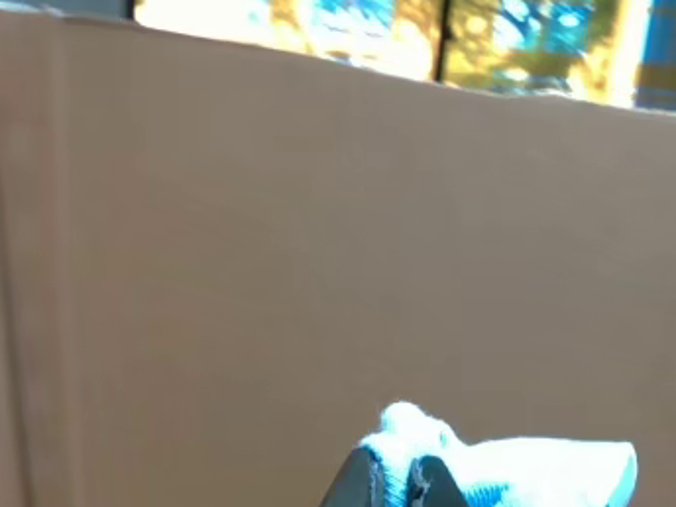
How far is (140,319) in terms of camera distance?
76.4 cm

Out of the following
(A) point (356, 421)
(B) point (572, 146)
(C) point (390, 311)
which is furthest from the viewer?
(A) point (356, 421)

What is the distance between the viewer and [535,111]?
0.583m

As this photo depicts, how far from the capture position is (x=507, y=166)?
605mm

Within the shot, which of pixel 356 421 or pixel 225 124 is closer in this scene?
pixel 225 124

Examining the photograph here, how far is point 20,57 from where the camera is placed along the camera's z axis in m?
0.699

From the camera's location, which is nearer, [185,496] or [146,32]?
[146,32]

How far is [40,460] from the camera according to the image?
877 mm

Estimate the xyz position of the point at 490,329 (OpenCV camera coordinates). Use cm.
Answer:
(16.3, 8.1, 66.9)

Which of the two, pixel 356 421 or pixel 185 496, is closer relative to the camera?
pixel 356 421

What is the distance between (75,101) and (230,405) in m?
0.379

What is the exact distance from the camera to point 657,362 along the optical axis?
25.49 inches

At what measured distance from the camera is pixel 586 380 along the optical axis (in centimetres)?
66.9

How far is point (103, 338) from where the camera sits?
78.7 centimetres

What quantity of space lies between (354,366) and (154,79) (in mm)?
368

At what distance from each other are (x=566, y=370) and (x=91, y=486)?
63.2cm

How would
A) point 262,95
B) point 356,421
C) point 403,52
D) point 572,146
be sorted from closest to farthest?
point 572,146 → point 262,95 → point 356,421 → point 403,52

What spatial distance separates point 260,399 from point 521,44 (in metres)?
2.120

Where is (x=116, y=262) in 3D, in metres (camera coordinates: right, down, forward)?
(-0.247, 0.010, 0.746)

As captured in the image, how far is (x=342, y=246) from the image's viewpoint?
0.672m

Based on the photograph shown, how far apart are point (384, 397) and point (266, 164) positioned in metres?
0.291

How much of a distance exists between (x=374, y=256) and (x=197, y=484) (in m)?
0.396

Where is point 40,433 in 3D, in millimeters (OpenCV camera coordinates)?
(-382, 233, 861)
